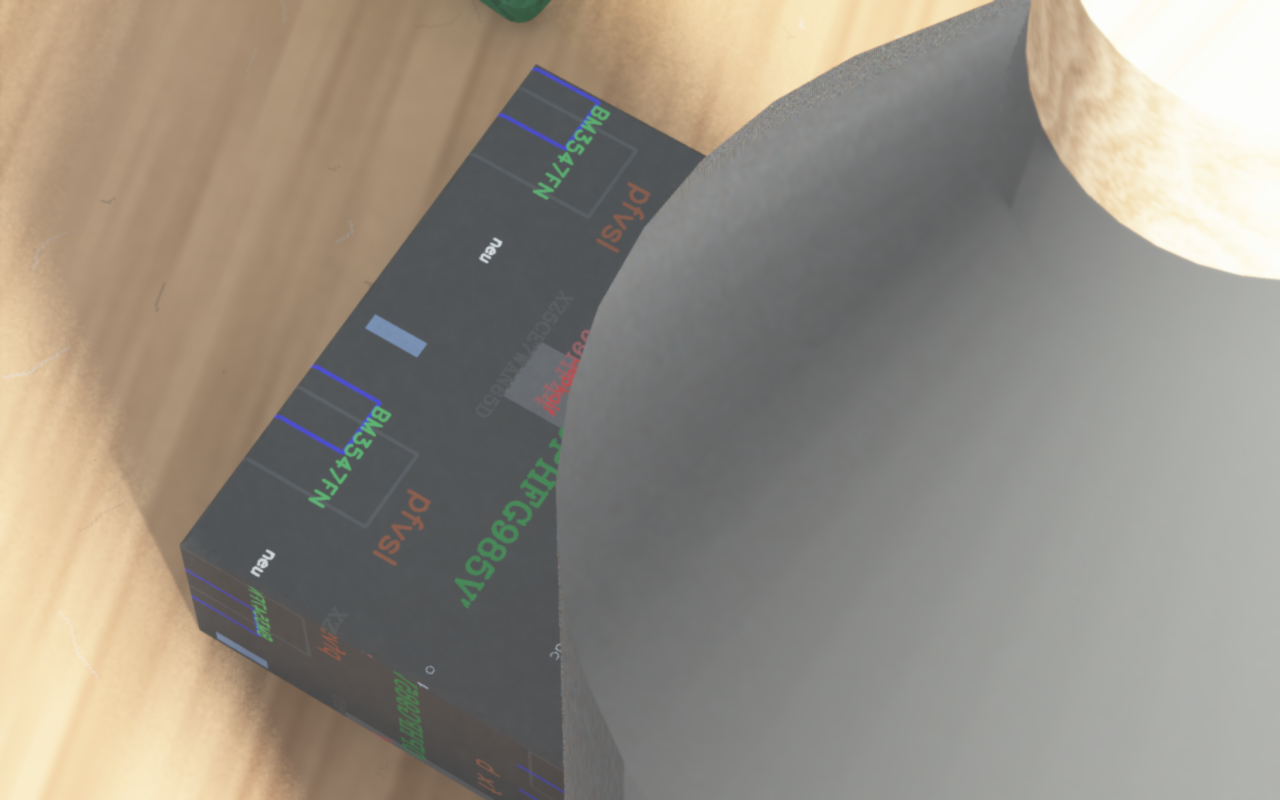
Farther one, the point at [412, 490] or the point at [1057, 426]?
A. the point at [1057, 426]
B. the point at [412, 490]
B.

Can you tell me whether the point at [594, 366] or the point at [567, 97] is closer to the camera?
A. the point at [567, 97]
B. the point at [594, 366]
B.

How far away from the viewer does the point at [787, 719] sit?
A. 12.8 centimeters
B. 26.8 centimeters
B.

